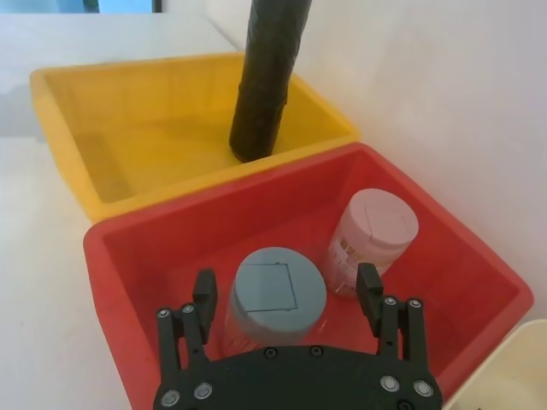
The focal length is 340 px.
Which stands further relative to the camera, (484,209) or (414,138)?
(414,138)

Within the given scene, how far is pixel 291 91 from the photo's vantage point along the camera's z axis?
0.352 metres

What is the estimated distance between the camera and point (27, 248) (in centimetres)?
24.9

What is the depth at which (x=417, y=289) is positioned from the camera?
280mm

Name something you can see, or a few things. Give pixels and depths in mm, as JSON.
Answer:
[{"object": "pink-lidded jar", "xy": [375, 227], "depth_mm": 218}, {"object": "grey-lidded jar", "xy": [278, 291], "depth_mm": 172}]

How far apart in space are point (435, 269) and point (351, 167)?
110 mm

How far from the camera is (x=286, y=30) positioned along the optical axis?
0.815 feet

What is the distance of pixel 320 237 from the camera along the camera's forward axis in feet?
0.998

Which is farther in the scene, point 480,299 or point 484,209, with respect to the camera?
point 484,209

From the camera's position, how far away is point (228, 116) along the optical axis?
403 millimetres

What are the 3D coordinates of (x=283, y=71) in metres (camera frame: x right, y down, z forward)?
(0.007, -0.111, 0.277)

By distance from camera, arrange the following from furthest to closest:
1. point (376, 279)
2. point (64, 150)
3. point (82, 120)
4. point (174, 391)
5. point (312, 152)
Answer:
1. point (82, 120)
2. point (312, 152)
3. point (64, 150)
4. point (376, 279)
5. point (174, 391)

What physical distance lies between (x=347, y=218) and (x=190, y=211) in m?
0.105

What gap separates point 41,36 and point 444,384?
22.72 inches

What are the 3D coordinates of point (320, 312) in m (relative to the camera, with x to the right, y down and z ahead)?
(0.023, 0.054, 0.169)

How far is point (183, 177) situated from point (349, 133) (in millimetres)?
162

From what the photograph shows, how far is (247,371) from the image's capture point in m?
0.105

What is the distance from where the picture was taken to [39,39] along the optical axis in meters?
0.436
